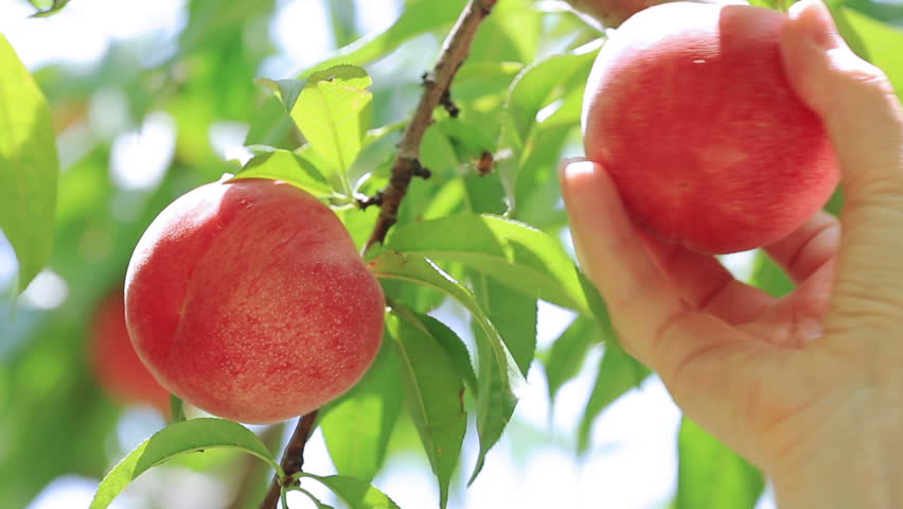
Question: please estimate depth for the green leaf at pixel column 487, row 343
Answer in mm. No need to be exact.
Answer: 486

